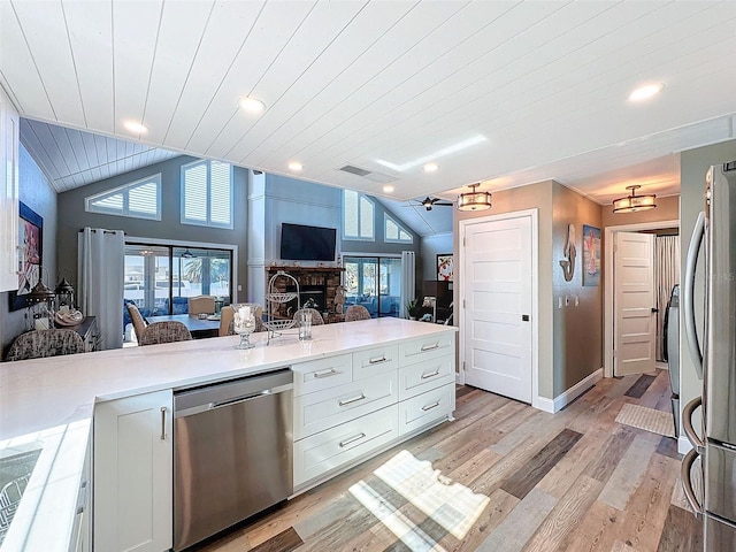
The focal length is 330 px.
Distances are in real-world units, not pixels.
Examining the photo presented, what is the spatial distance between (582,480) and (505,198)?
2.76m

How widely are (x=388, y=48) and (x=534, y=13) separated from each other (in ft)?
1.81

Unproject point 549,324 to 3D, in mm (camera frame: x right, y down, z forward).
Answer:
(1865, 503, 3416)

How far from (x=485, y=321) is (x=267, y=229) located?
507 centimetres

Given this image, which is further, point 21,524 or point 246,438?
point 246,438

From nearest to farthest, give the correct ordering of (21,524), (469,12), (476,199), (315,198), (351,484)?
(21,524) → (469,12) → (351,484) → (476,199) → (315,198)

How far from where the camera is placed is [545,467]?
244 centimetres

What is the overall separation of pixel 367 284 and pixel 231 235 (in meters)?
4.12

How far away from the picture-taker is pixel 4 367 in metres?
1.80

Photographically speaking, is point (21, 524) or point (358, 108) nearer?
point (21, 524)

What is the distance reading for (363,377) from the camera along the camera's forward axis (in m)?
2.38

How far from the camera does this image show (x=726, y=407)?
118 cm

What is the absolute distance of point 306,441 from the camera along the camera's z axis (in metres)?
2.07

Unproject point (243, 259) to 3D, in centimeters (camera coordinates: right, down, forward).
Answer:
(-285, -38, 758)

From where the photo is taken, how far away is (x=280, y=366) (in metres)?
1.95

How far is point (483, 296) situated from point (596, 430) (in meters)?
1.67

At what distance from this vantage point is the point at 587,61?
4.81 feet

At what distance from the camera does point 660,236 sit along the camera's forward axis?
532 centimetres

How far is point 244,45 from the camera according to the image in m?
1.37

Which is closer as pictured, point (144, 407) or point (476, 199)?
point (144, 407)

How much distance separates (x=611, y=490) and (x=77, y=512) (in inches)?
111

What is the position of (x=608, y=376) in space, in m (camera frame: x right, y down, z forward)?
(3.27, 1.37, 4.50)

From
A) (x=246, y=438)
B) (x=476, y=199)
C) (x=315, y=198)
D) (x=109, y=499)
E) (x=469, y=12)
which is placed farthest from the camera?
(x=315, y=198)
